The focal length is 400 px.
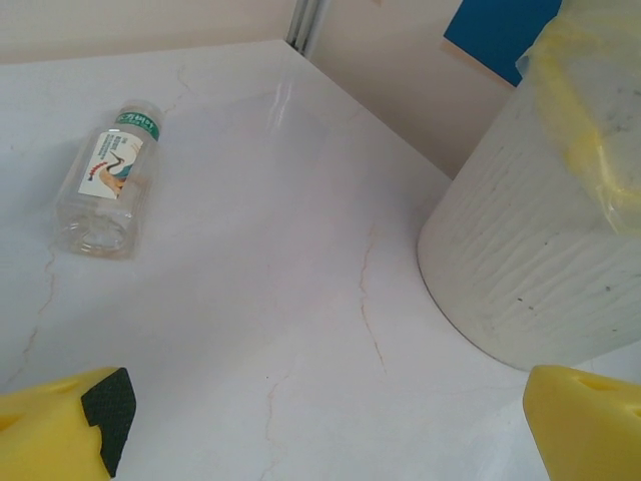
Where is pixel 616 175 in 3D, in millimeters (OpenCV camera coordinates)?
(176, -38, 232)

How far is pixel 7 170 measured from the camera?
0.331 m

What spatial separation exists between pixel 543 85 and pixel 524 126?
0.097ft

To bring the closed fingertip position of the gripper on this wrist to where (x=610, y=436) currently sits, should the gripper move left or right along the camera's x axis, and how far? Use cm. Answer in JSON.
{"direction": "right", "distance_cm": 4.8}

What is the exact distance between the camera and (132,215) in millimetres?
293

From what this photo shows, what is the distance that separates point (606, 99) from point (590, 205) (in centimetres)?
6.4

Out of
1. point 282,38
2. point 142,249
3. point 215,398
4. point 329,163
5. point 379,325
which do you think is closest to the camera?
point 215,398

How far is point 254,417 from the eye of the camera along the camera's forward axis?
275mm

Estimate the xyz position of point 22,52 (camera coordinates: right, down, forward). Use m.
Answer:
(-0.321, -0.201, 0.420)

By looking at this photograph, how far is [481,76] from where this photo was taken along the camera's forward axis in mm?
557

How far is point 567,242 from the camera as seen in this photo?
274 millimetres

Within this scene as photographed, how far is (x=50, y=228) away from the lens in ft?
1.022

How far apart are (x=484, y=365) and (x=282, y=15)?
2.014 feet

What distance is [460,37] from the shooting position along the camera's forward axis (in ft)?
1.817

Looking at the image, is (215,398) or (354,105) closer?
(215,398)

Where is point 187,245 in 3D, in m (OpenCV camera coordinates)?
(-0.117, 0.004, 0.346)

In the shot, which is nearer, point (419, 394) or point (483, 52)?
point (419, 394)

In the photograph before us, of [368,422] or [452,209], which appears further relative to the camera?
[452,209]

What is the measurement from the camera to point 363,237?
429 millimetres

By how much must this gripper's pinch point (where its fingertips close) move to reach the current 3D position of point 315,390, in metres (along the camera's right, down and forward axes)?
(-0.005, 0.081, 0.208)

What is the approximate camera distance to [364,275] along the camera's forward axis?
39.5 centimetres

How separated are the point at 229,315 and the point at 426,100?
0.480 m

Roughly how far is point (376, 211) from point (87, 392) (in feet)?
1.340

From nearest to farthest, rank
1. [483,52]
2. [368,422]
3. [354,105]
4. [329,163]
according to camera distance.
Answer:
[368,422] < [329,163] < [483,52] < [354,105]

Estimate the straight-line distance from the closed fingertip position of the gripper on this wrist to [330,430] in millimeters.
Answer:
219

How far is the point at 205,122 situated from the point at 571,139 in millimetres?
372

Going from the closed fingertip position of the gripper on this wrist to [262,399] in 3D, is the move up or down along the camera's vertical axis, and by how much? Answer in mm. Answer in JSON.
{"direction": "down", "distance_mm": 80}
